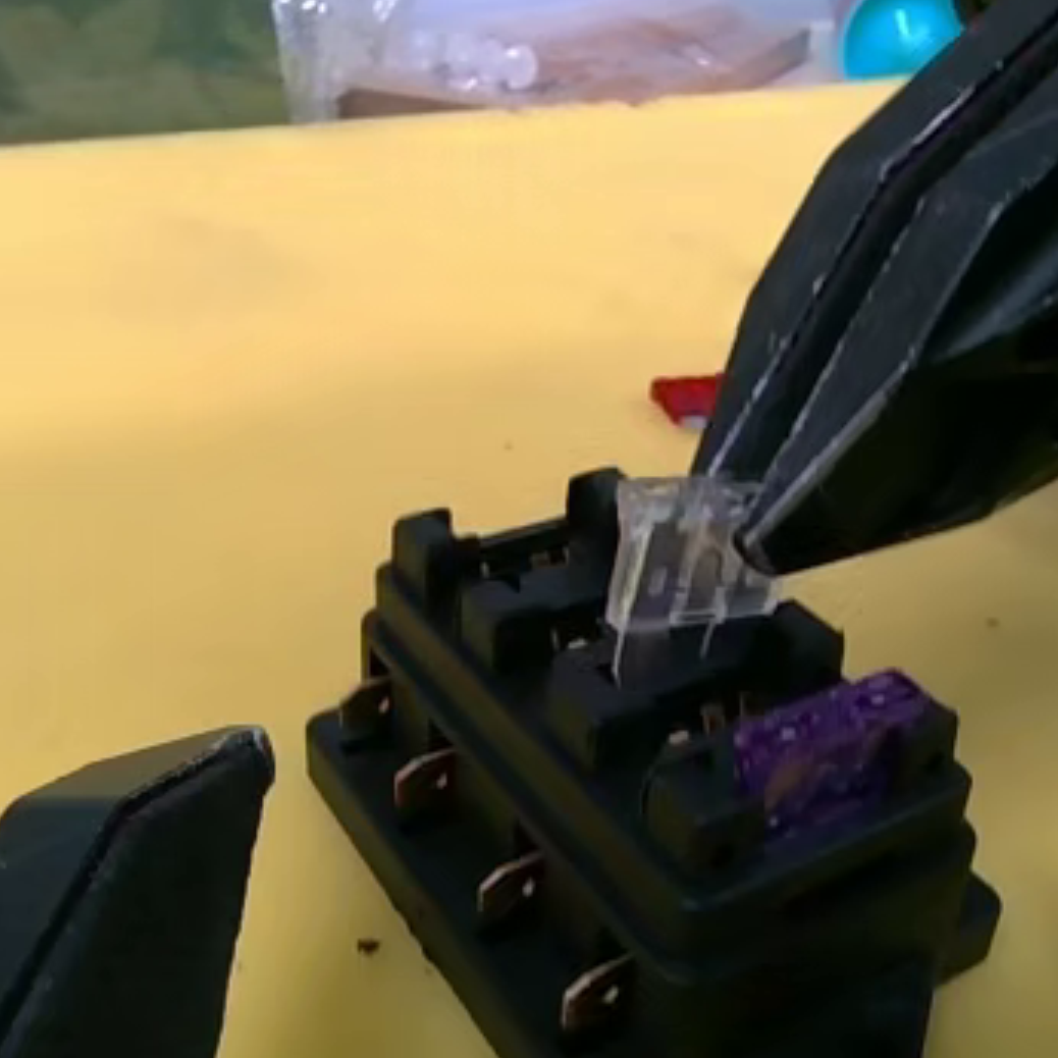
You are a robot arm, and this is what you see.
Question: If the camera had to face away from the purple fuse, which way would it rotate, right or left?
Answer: left

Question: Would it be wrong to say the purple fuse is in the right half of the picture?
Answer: no

